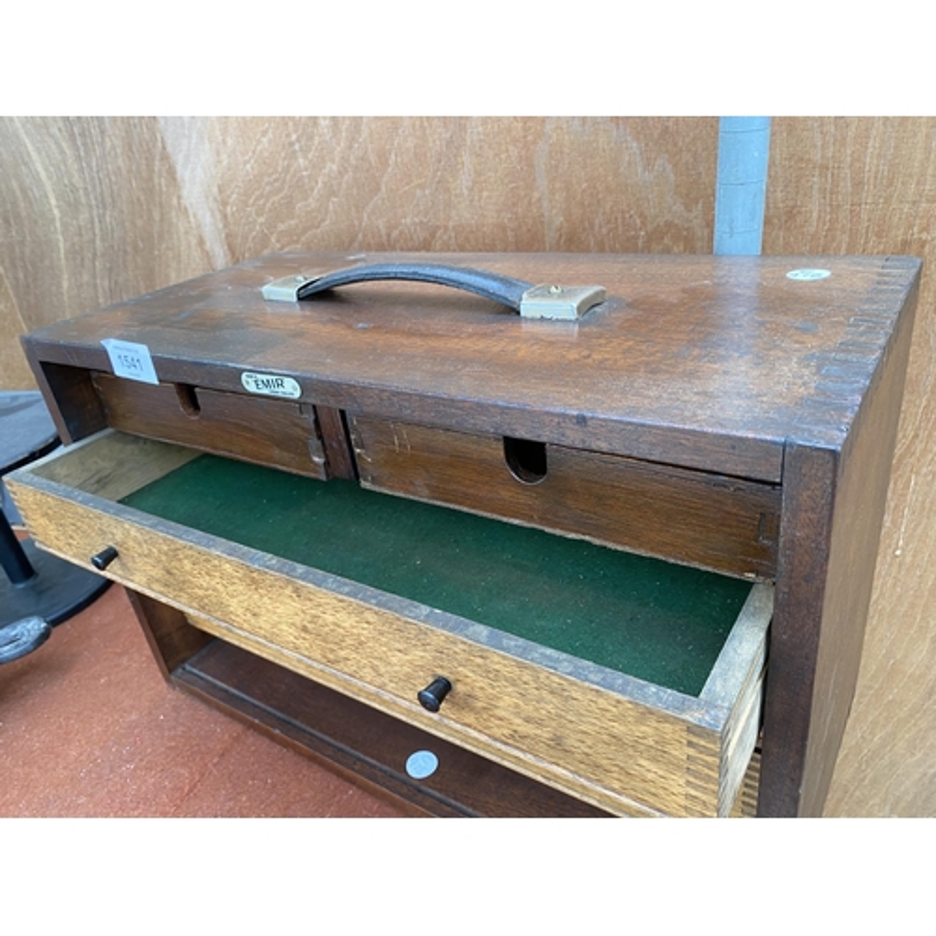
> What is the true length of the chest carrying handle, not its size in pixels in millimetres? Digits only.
160
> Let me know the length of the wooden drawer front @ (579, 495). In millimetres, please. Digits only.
181
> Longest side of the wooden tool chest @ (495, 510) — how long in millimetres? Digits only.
388
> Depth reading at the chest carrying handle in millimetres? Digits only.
541
